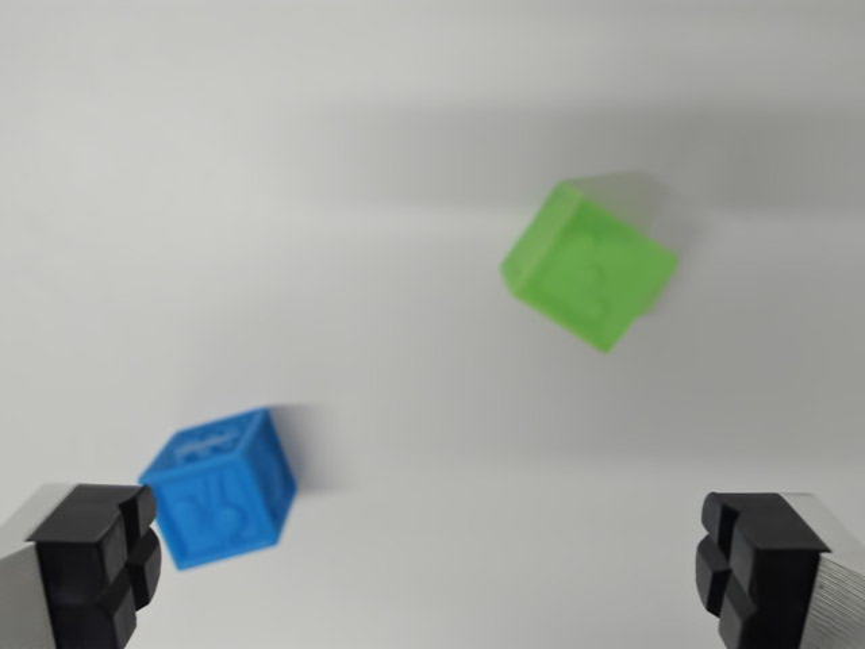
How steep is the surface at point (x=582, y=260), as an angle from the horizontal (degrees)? ~2 deg
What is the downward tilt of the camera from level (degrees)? ~74 deg
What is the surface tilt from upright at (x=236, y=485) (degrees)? ~87 deg
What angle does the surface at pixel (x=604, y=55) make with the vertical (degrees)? ~90 deg
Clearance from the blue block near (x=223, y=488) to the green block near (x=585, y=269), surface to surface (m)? ~0.146 m
